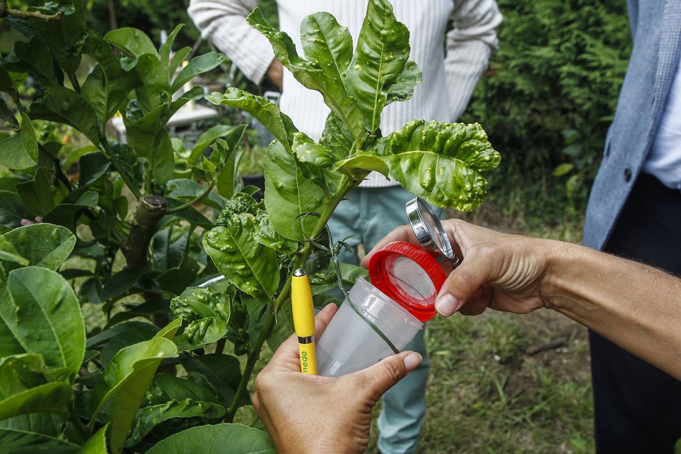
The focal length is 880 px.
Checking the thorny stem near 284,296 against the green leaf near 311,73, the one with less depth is the green leaf.
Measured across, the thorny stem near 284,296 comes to 0.3 inches.
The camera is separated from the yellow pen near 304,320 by 28.5 inches.
